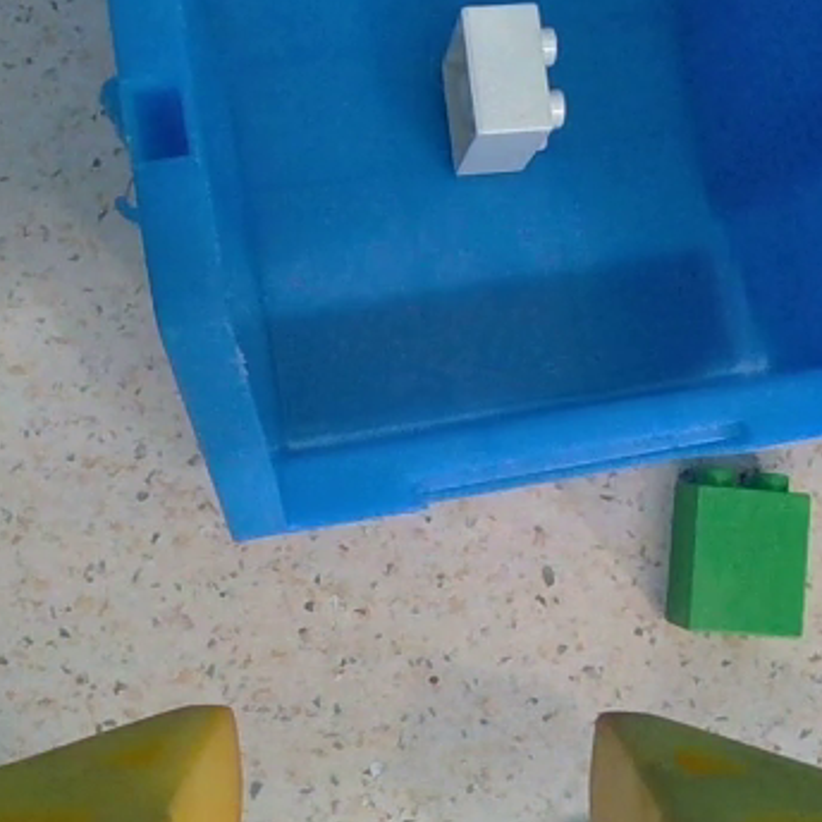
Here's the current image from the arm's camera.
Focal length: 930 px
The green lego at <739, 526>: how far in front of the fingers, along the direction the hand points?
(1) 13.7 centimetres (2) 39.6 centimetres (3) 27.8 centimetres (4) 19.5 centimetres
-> 1
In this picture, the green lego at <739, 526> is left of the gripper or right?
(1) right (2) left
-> 1
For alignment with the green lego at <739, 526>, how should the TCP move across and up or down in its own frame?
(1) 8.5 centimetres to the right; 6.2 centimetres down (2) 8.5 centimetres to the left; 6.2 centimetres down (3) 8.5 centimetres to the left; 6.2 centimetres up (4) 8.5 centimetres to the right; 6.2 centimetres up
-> 1
